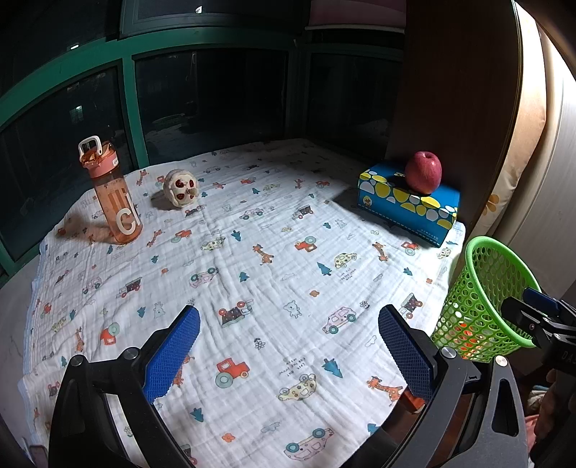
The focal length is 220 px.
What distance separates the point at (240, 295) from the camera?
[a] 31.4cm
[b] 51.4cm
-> a
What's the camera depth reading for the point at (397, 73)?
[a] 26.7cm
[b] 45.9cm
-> b
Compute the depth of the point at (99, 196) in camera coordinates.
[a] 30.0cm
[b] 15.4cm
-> a
